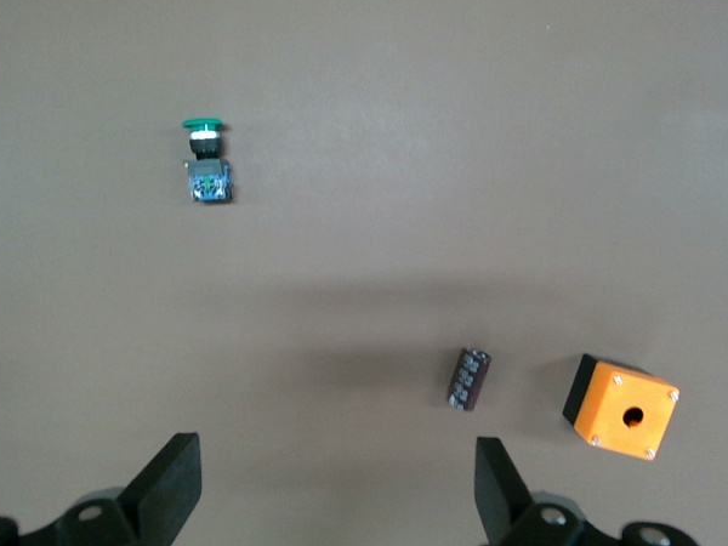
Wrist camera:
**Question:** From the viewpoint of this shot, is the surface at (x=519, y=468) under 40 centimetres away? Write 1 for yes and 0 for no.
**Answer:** 0

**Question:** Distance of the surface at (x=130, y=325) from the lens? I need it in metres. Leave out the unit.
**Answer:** 0.50

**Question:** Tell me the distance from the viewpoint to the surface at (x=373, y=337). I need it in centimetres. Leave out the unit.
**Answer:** 51

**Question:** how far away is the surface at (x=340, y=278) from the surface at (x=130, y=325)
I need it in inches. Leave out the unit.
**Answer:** 9

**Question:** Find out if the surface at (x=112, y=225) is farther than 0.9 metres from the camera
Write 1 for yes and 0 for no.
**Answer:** 0

